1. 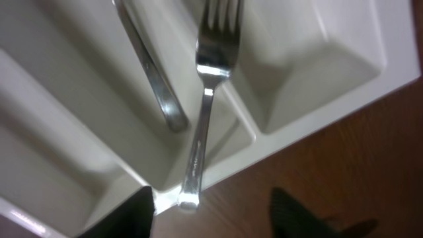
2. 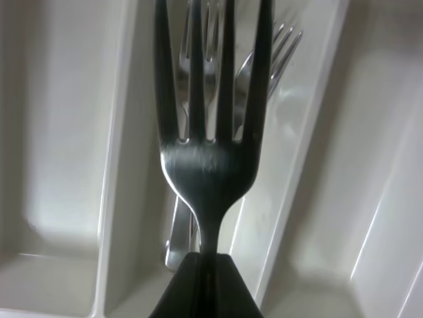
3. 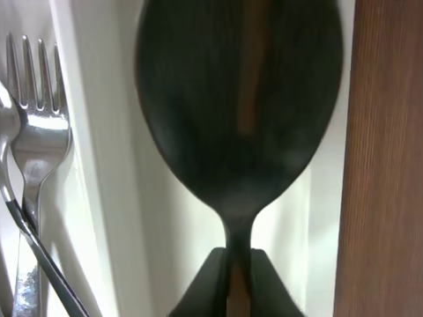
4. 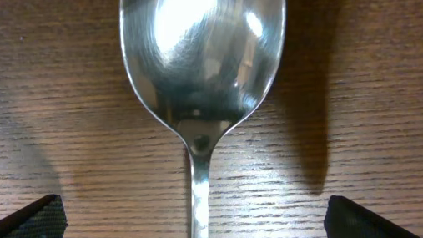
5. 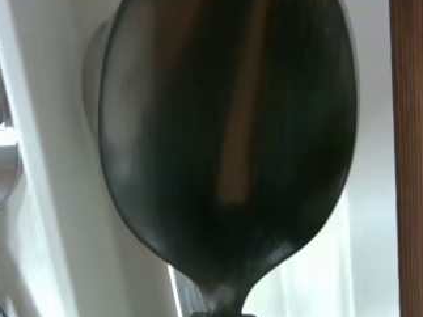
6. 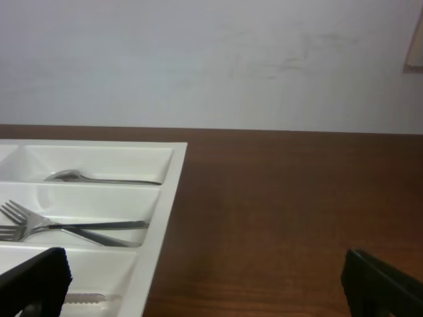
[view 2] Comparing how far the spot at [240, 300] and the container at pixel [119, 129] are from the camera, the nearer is the spot at [240, 300].
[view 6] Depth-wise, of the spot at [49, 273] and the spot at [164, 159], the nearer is the spot at [49, 273].
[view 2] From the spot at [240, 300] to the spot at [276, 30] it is 17.5 centimetres.
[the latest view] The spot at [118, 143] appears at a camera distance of 44.2 centimetres.
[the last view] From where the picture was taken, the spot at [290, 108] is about 59.9 centimetres away.
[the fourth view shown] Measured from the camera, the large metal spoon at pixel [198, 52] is 7.2 centimetres away.
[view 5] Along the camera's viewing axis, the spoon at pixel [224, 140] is 8.0 centimetres out.
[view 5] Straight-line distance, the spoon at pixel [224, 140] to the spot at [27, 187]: 12.3 centimetres.
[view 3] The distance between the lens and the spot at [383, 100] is 19.5 centimetres.
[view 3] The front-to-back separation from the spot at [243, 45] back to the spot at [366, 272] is 15.4 centimetres.
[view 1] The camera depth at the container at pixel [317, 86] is 17.2 centimetres.
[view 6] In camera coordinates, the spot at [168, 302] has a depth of 26.9 centimetres.
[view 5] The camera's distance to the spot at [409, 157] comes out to 20.5 centimetres.
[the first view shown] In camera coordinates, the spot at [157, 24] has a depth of 16.6 centimetres.
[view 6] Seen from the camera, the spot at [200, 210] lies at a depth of 38.3 centimetres.
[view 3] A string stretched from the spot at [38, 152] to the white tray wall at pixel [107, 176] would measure 4.6 centimetres.
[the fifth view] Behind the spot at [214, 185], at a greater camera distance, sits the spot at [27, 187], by 9.3 centimetres.
